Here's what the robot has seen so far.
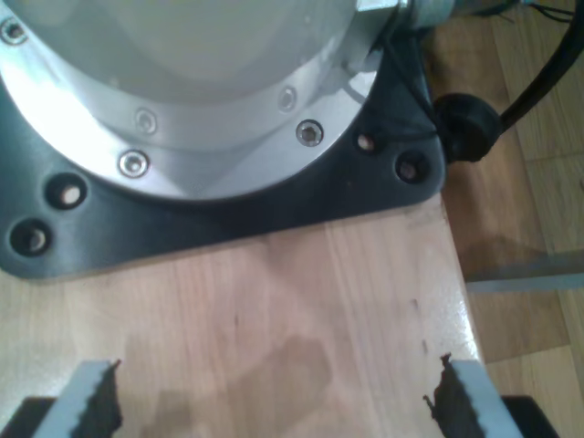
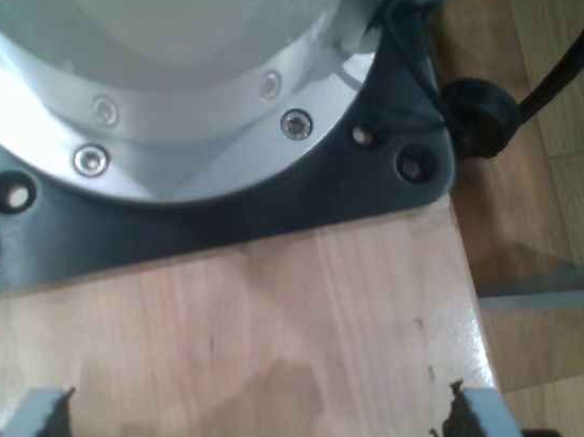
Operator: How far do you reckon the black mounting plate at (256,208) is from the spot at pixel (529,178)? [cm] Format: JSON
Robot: {"estimate_cm": 94.6}
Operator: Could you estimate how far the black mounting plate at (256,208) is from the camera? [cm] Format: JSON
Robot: {"estimate_cm": 16.6}
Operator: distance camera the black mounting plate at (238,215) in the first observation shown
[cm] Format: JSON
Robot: {"estimate_cm": 16.4}
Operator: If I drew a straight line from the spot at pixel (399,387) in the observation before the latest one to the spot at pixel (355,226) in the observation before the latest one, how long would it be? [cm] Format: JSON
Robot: {"estimate_cm": 5.6}
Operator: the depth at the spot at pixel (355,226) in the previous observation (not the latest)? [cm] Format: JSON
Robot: {"estimate_cm": 19.1}
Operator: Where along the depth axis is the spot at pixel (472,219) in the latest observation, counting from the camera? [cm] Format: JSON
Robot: {"estimate_cm": 101.2}
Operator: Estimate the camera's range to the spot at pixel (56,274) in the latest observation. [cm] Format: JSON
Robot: {"estimate_cm": 17.3}
